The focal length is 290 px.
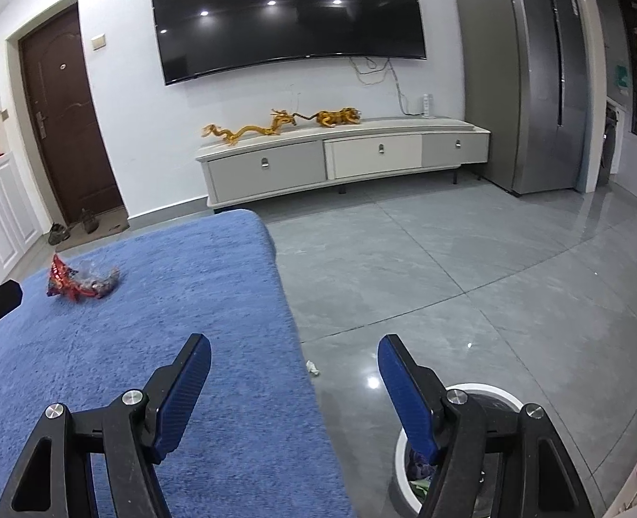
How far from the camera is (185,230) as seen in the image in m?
0.481

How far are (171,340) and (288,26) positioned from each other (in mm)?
1617

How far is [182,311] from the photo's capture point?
31.4 cm

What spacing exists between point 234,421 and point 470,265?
112.2 centimetres

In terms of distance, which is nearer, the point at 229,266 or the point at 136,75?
the point at 229,266

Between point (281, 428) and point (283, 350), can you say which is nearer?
point (281, 428)

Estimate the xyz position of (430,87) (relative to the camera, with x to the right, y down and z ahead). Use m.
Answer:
(0.790, -1.165, 1.637)

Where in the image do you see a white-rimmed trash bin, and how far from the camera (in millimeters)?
(508, 396), 375 millimeters

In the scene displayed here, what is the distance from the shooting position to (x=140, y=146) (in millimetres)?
1385

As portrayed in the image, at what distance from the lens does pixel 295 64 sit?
1.379m

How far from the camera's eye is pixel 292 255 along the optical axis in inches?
48.63

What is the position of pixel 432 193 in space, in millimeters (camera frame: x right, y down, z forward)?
(707, -400, 1668)

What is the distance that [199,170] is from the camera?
5.194 feet

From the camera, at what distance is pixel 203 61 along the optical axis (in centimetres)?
117.7

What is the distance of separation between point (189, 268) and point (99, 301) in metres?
0.153

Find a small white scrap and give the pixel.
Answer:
[311,367]

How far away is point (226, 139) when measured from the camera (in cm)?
140.4

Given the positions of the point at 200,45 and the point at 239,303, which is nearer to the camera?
the point at 239,303

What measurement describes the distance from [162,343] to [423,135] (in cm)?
168.5
